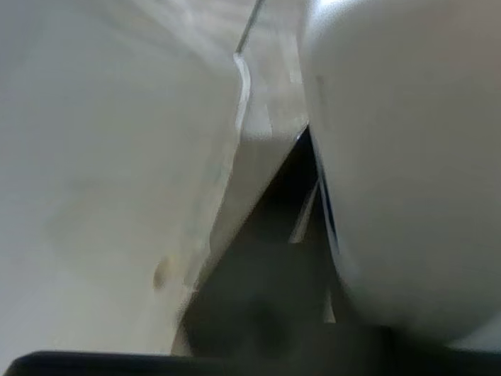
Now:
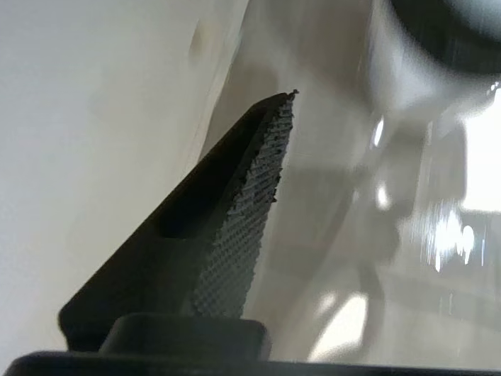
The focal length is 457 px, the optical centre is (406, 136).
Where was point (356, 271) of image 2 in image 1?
out of view
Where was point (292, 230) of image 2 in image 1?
out of view
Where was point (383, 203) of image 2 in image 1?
out of view
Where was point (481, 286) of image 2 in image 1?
out of view
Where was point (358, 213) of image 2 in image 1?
out of view
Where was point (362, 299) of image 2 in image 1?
out of view
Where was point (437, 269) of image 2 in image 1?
out of view
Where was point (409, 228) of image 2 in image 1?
out of view
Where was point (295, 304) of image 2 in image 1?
out of view
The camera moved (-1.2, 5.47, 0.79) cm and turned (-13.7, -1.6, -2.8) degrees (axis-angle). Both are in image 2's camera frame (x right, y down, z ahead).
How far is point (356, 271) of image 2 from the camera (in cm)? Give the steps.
In image 1: out of view, so can't triangulate
Depth ≈ 26.9 cm
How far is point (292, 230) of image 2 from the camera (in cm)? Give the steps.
In image 1: out of view, so can't triangulate
Depth ≈ 26.7 cm
